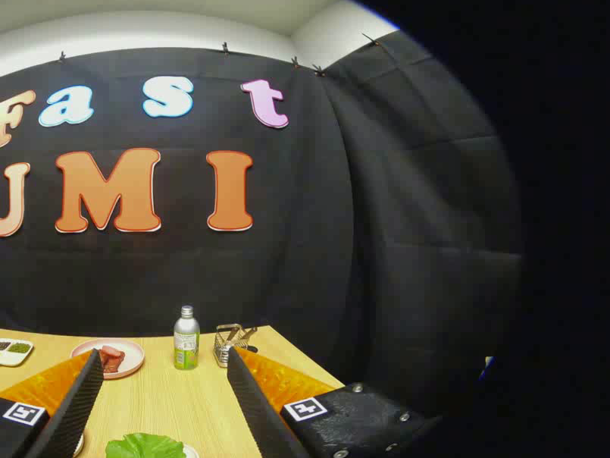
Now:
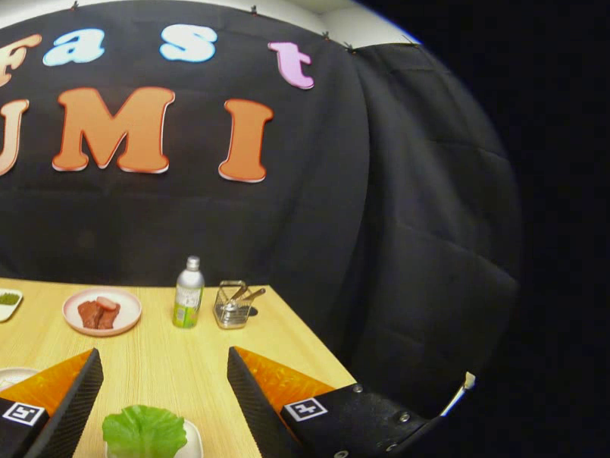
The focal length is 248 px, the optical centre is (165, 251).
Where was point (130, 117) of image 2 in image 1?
[122, 180]
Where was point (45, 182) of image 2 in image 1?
[50, 243]
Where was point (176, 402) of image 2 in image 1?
[176, 431]
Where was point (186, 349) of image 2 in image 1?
[187, 387]
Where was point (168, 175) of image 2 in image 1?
[161, 233]
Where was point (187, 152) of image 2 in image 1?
[176, 209]
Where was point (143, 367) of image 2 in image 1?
[146, 405]
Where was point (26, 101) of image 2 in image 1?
[27, 164]
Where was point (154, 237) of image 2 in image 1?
[154, 290]
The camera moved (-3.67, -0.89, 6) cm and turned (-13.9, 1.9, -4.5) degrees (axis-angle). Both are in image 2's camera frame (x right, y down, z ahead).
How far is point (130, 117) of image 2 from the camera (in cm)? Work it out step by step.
In image 1: (122, 180)
Lens distortion: too large to triangulate
Estimated depth ~ 67.0 cm
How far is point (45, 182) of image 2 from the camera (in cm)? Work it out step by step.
In image 1: (50, 243)
Lens distortion: too large to triangulate
Estimated depth ~ 76.1 cm
